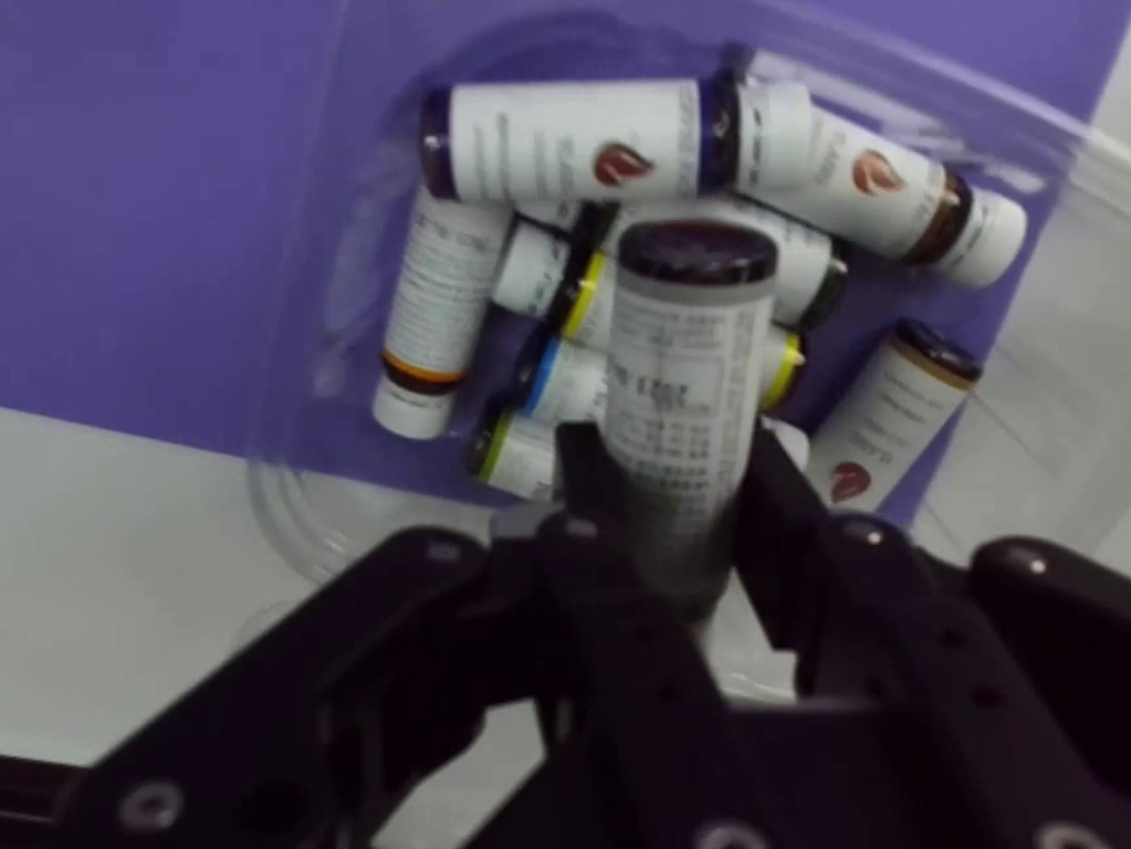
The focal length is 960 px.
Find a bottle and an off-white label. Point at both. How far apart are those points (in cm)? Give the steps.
Bottle: at (646, 139), depth: about 19.2 cm
Off-white label: at (553, 139), depth: about 19.4 cm
Difference in the image plane: about 1.9 cm
Depth difference = 19.4 - 19.2 = 0.2 cm
Distance = sqrt(difference in the image plane^2 + depth difference^2) = sqrt(1.9^2 + 0.2^2) = 1.9 cm
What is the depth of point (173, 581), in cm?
31.9
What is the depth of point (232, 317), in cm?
27.1
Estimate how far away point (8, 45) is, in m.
0.243
